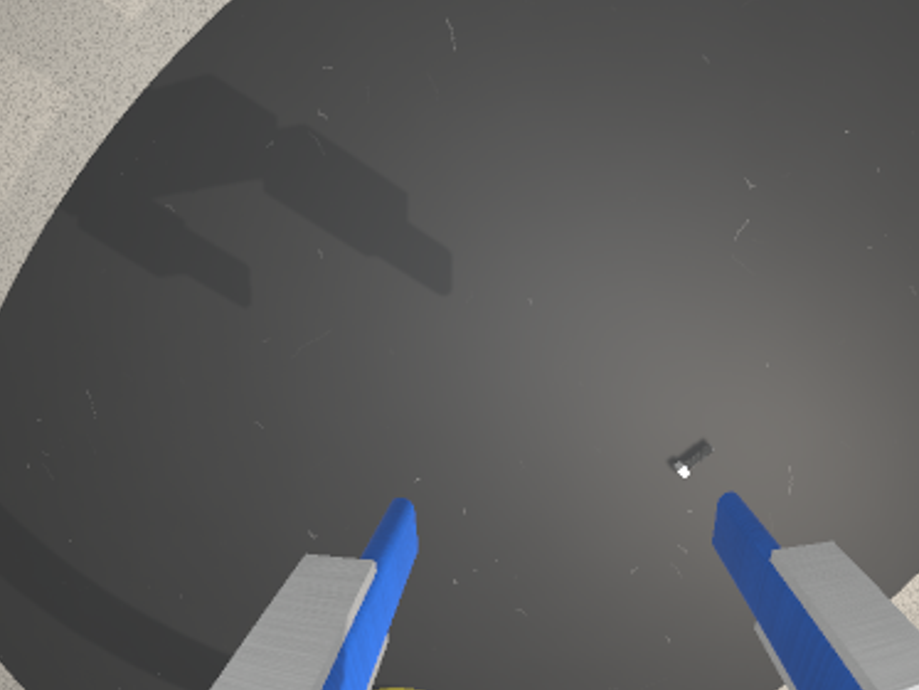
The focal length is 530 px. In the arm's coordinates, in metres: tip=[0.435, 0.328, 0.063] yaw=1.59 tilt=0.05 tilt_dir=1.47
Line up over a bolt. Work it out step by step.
Bolt: pixel (693, 462)
Spot straight below the gripper: (539, 402)
Offset right in the picture ≈ 0.088 m
Offset up in the picture ≈ -0.037 m
Picture right, in the arm's axes = (cos(yaw), sin(yaw)) = (cos(1.59), sin(1.59)) = (-0.019, 1.000)
Picture up, in the arm's axes = (-sin(yaw), cos(yaw)) = (-1.000, -0.019)
Move = offset right · picture right + offset up · picture up = 0.088 · (-0.019, 1.000) + (-0.037) · (-1.000, -0.019) = (0.035, 0.089) m
Goal = tip + move = (0.435, 0.328) + (0.035, 0.089) = (0.470, 0.417) m
Distance to move = √(0.035² + 0.089²) = 0.096 m
Lined up to begin with (within 0.02 m)? 0.096 ≥ 0.02, so no
